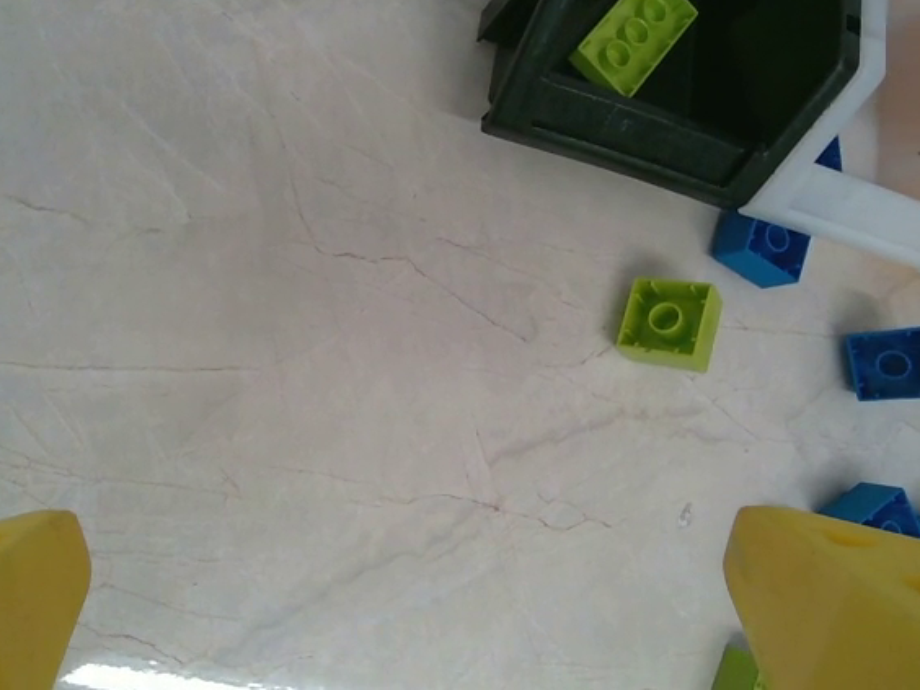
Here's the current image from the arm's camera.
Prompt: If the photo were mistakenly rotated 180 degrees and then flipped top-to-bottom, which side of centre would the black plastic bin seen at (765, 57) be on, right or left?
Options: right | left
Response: left

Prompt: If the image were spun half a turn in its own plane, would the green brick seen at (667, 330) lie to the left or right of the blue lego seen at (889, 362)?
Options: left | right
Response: right

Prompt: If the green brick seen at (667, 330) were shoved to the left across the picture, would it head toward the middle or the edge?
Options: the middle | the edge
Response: the middle

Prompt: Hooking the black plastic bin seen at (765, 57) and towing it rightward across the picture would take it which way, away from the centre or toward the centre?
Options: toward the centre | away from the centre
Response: away from the centre

